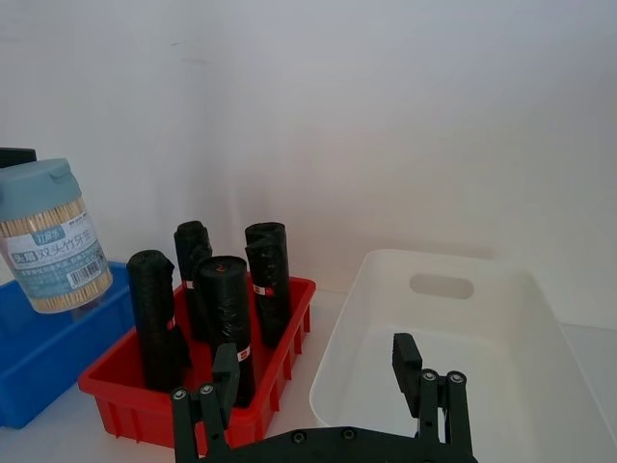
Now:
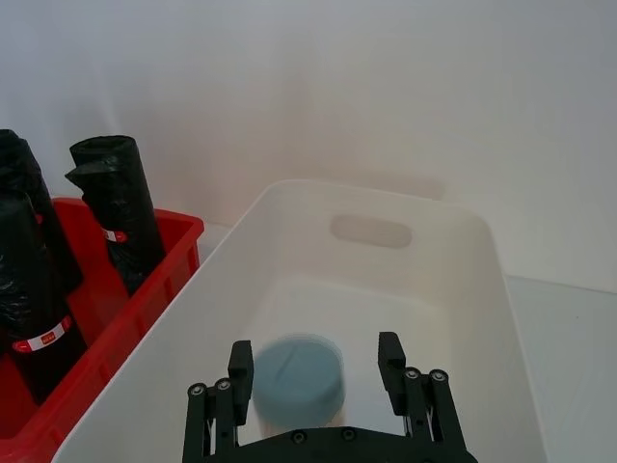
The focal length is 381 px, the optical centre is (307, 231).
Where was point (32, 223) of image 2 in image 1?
[247, 276]
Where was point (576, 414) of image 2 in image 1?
out of view
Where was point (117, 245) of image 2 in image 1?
[264, 298]
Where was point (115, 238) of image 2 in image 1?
[264, 293]
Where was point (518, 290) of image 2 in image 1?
[561, 333]
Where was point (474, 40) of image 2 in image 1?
[504, 152]
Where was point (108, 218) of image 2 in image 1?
[263, 278]
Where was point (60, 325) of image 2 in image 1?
[248, 347]
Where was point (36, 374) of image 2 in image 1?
hidden
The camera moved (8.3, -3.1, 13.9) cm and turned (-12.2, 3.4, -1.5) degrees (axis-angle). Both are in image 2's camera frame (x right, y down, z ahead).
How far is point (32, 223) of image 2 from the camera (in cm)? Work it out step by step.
Same point in image 1: (247, 276)
Lens distortion: small
With the camera's turn undone = (247, 276) rotated by (12.2, -3.4, 1.5) degrees = (224, 193)
Disparity in x = 224 - 32 = 192 px
Pixels from centre = 224 - 307 = -83 px
Depth = (focal length * move right - pixels from centre * move ahead) / disparity = (381 * 8.3 - (-83) * 13.9) / 192 = (3162.3 - (-1153.7)) / 192 = 4316 / 192 = 22.5 cm
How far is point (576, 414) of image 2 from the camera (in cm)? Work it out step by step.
Same point in image 1: out of view, so can't triangulate
Depth: about 30.0 cm
